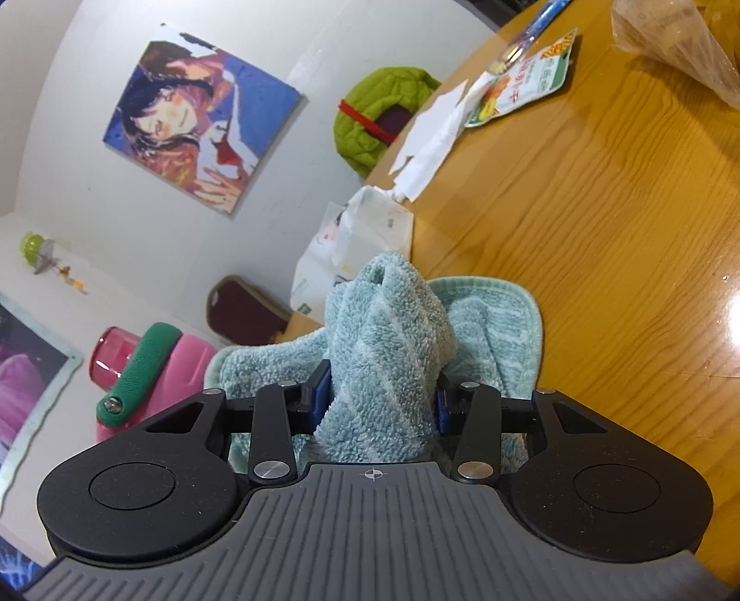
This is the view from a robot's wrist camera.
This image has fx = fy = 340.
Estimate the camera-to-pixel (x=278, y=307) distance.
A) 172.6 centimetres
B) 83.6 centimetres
A
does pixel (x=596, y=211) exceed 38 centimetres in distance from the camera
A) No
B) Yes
A
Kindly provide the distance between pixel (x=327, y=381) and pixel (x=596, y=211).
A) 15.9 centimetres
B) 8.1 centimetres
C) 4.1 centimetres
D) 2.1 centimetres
A
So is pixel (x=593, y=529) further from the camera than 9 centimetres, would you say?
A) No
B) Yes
A
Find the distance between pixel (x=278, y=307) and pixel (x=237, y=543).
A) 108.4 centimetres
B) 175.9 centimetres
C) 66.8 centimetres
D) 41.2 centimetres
B
